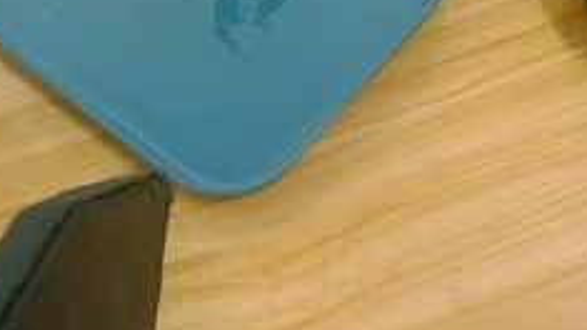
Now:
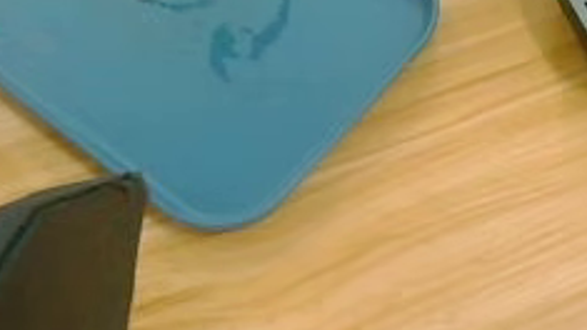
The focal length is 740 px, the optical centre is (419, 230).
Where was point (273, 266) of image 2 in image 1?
[280, 233]
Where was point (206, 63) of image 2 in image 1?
[211, 29]
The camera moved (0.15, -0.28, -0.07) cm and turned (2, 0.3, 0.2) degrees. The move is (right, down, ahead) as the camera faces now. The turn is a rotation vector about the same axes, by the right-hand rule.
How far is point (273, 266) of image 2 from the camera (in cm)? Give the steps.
In image 1: (280, 233)
Lens distortion: small
Corrected for the turn = (280, 233) rotated by (-2, -0.3, -0.2) degrees = (276, 259)
Shift in y = 259 - 266 = -7 px, too small to triangulate
Depth ≈ 31.5 cm
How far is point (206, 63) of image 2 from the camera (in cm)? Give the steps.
In image 1: (211, 29)
Lens distortion: small
Corrected for the turn = (211, 29) rotated by (-2, -0.3, -0.2) degrees = (208, 57)
Shift in y = 57 - 63 = -6 px, too small to triangulate
Depth ≈ 34.2 cm
